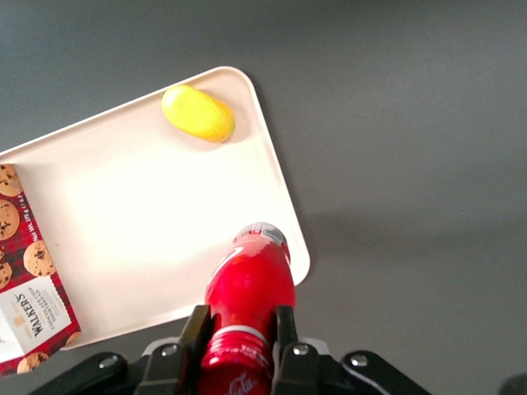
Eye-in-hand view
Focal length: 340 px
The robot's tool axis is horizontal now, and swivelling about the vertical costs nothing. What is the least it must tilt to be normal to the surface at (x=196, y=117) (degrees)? 86 degrees
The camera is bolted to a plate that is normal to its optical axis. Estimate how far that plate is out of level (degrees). 8 degrees
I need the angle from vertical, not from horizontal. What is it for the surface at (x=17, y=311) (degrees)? 9 degrees
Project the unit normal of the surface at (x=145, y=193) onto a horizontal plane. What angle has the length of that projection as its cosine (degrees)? 90 degrees
